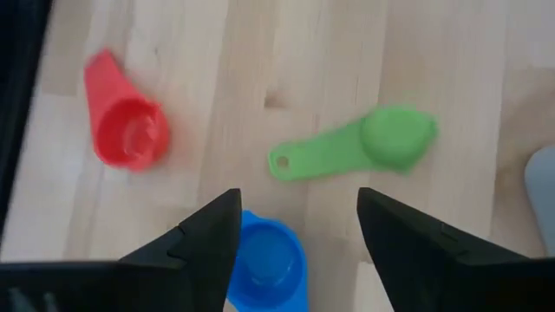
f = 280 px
(1) How much left-right adjustment before the fingers are lined up with the red cup at <130, 130>? Report lengths in cm. Use a full sentence.
Solution: For the fingers to line up with the red cup at <130, 130>, the hand should shift 14.5cm to the left.
(2) Approach-axis distance from fingertips to the red cup at <130, 130>, please. Report lengths in cm. Use a full sentence.
Solution: Along the tool axis, the red cup at <130, 130> sits beyond the tool tip by 15.3cm.
